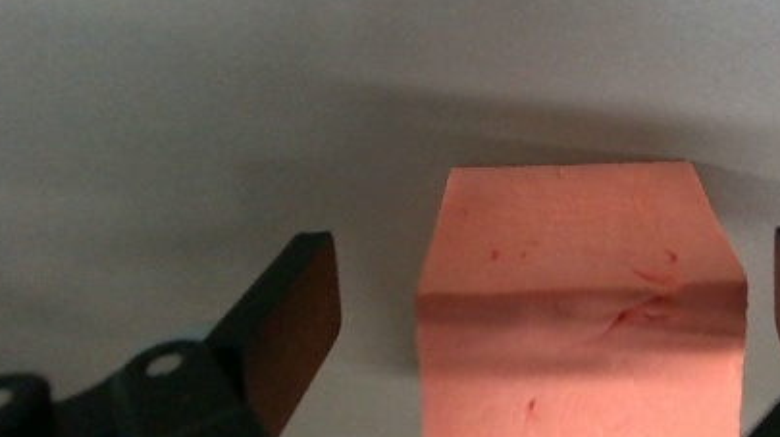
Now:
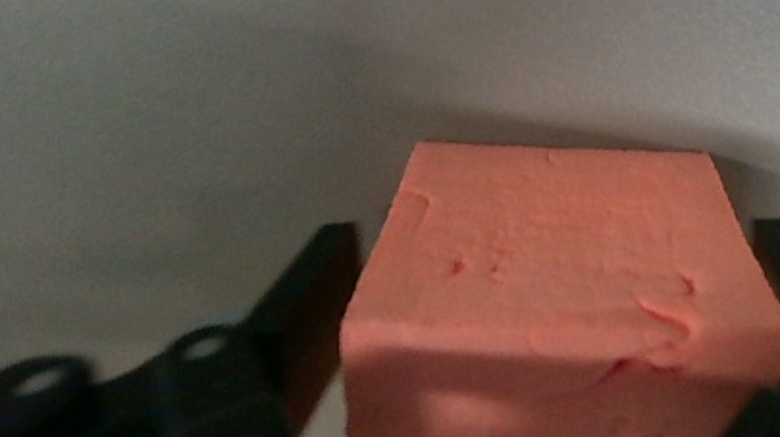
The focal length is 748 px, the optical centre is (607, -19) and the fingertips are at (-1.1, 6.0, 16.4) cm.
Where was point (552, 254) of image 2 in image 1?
[567, 242]
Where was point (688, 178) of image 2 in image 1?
[672, 180]
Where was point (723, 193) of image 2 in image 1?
[700, 190]
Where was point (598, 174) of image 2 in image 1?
[600, 182]
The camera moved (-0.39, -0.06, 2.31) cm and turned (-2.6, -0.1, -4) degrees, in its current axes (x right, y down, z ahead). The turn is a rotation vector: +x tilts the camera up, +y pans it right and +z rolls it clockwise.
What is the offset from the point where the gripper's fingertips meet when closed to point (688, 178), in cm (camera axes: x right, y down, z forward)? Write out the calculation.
In image 1: (672, 180)
Lens distortion: small
Corrected for the turn = (672, 180) rotated by (2.6, 0.1, 4) degrees = (660, 148)
Parallax in y = 148 - 178 = -30 px
Pixels from centre = 148 - (-19) = 167 px
Depth = (focal length * move down - pixels from centre * move ahead) / parallax = (748 * (-0.06) - 167 * 2.31) / (-30) = (-44.88 - 385.77) / (-30) = -430.65 / (-30) = 14.4 cm
Right of the camera = (x - centre x) * depth / focal length = (688 - 607) * 14.4 / 748 = 1.6 cm
Down from the camera = (y - centre y) * depth / focal length = (178 - (-19)) * 14.4 / 748 = 3.8 cm
From the fingertips = (right, down, depth) - fingertips = (1.6, 3.8, 14.4) - (-1.1, 6.0, 16.4) = (2.7, -2.2, -2.0) cm
Between the fingers? no
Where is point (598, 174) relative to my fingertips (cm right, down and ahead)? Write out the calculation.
In image 1: (600, 182)
Lens distortion: small
Corrected for the turn = (600, 182) rotated by (2.6, 0.1, 4) degrees = (589, 145)
Parallax in y = 145 - 174 = -29 px
Pixels from centre = 145 - (-19) = 164 px
Depth = (focal length * move down - pixels from centre * move ahead) / parallax = (748 * (-0.06) - 164 * 2.31) / (-29) = (-44.88 - 378.84) / (-29) = -423.72 / (-29) = 14.6 cm
Right of the camera = (x - centre x) * depth / focal length = (598 - 607) * 14.6 / 748 = -0.2 cm
Down from the camera = (y - centre y) * depth / focal length = (174 - (-19)) * 14.6 / 748 = 3.8 cm
From the fingertips = (right, down, depth) - fingertips = (-0.2, 3.8, 14.6) - (-1.1, 6.0, 16.4) = (0.9, -2.2, -1.8) cm
Between the fingers? no
